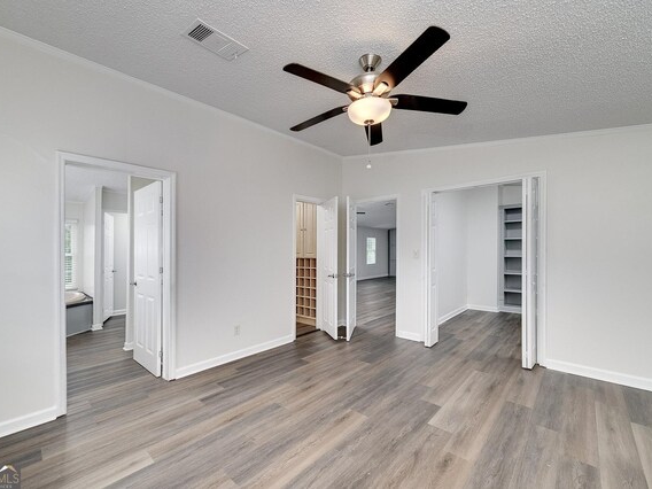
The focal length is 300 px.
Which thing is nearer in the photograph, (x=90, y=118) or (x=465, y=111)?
(x=90, y=118)

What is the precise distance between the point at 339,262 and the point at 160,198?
289 centimetres

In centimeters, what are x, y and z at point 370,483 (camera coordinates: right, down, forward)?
(26, 144, 181)

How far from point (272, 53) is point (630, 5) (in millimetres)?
2189

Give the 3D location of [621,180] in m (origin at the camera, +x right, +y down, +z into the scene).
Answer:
(3.21, -0.69, 3.38)

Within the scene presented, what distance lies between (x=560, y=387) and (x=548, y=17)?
332cm

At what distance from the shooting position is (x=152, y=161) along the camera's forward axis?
287cm

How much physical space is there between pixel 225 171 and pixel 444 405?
331 cm

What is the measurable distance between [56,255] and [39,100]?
121 centimetres

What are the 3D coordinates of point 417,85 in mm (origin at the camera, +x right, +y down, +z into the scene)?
(801, -1404, 2677)

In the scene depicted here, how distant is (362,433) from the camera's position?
2.31m

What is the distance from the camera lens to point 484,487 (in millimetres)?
1825

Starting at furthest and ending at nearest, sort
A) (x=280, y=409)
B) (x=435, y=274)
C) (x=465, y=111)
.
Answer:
(x=435, y=274)
(x=465, y=111)
(x=280, y=409)

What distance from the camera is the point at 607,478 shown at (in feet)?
6.38

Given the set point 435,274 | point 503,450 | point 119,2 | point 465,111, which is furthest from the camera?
point 435,274

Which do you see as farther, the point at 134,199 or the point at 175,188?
the point at 134,199

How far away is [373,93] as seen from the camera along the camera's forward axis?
2152mm

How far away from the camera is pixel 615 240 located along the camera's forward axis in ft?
11.2

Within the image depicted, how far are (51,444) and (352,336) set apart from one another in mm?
3550

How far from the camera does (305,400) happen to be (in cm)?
277

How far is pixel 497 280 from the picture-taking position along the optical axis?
6.45 metres

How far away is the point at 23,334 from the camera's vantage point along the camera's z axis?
218 cm
